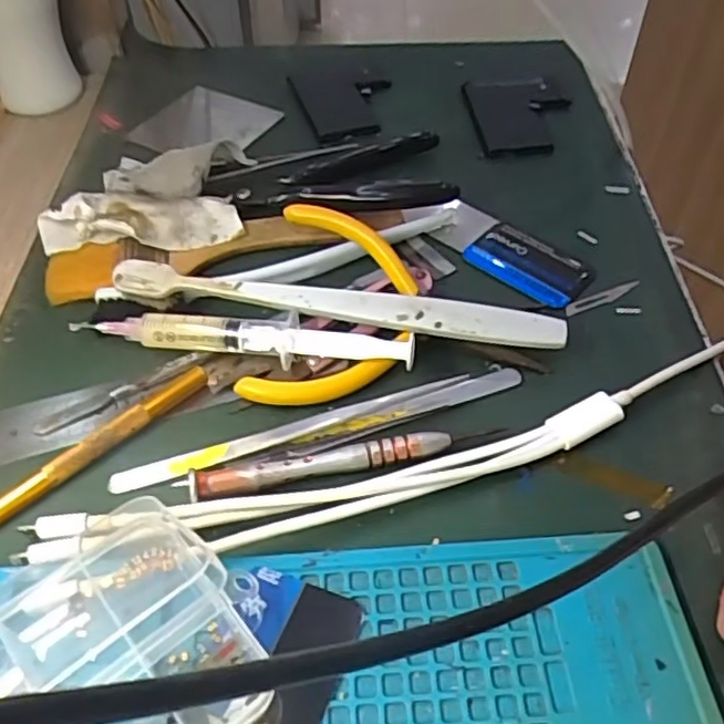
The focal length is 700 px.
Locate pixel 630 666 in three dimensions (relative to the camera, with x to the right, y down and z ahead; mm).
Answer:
(79, 90, 205)

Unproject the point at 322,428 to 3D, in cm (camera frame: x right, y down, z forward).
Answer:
(-1.5, 2.5, 25.9)

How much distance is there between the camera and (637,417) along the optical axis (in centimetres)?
26.0

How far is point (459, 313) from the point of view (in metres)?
0.276

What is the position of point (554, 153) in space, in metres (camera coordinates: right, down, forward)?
(0.103, -0.112, 0.373)

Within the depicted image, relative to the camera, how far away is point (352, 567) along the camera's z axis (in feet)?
0.743

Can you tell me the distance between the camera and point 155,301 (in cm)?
28.9

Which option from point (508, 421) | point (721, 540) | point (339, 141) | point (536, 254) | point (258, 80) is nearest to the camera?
point (721, 540)

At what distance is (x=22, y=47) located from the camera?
0.389 meters

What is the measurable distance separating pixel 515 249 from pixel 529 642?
0.586 feet

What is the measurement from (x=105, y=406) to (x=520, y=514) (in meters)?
0.162

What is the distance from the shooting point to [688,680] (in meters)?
0.202

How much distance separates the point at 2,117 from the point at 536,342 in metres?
0.345

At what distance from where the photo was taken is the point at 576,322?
29.6cm

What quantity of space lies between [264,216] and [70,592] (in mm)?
194

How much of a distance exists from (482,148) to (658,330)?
0.147 m

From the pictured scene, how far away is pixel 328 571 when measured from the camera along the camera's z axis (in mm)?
226

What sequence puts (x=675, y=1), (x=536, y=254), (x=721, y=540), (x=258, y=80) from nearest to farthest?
(x=721, y=540) → (x=536, y=254) → (x=258, y=80) → (x=675, y=1)

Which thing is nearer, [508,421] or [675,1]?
[508,421]

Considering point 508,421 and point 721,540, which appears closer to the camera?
point 721,540

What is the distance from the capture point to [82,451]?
25.0cm

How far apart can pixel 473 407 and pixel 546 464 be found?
35 millimetres

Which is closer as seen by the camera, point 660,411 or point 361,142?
point 660,411
